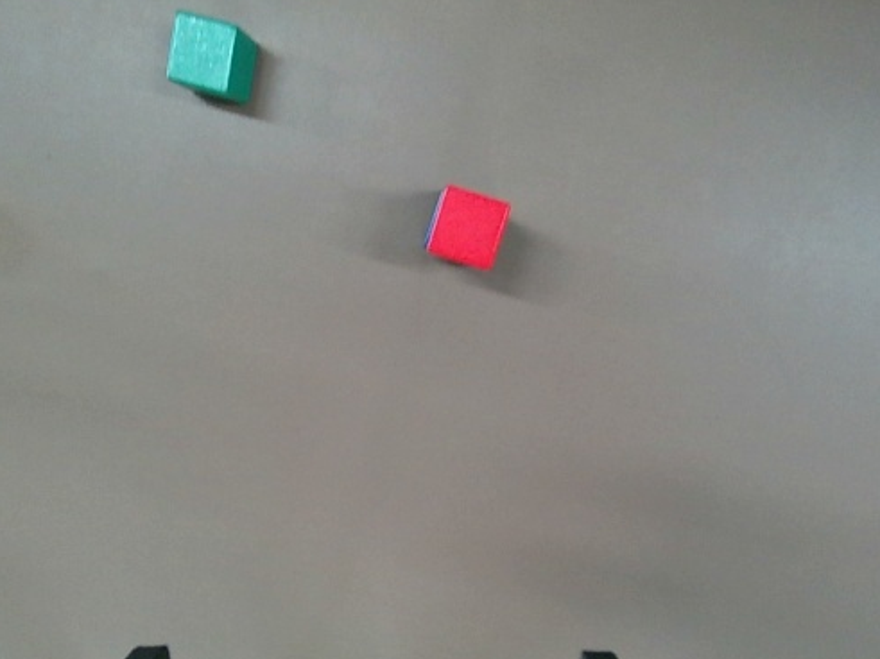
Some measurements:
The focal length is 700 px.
> After a top-bottom mirror of this image, would the block at (212, 51) sit in the right or left half?
Left.
> Nudging the block at (212, 51) so it sits further from the image's vertical centre line means moving it which way, right or left?
Left.
